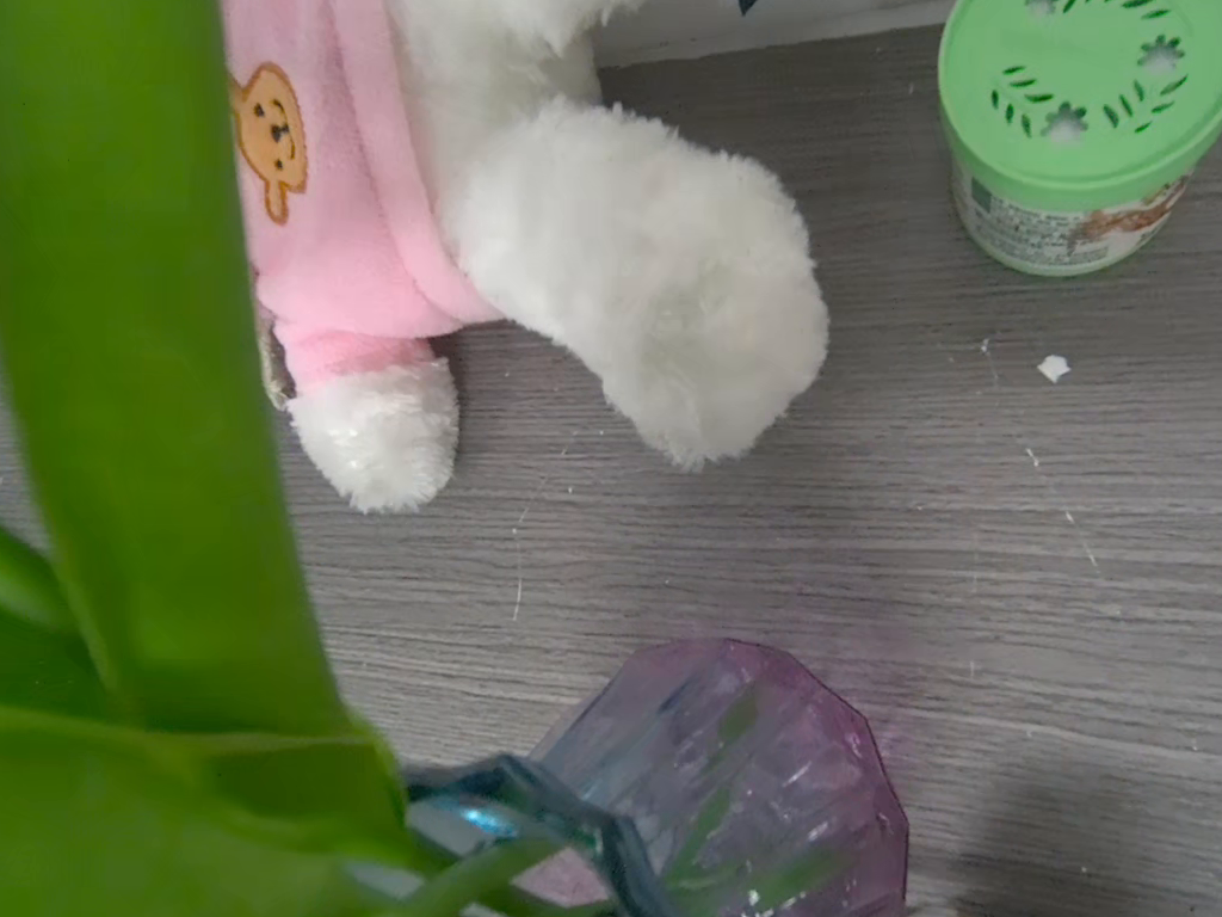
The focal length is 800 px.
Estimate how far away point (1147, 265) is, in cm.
22.6
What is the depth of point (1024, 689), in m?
0.22
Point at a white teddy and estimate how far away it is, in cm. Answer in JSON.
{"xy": [529, 204], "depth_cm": 20.5}
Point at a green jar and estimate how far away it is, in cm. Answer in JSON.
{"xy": [1102, 30], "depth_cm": 18.6}
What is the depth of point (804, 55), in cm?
27.3
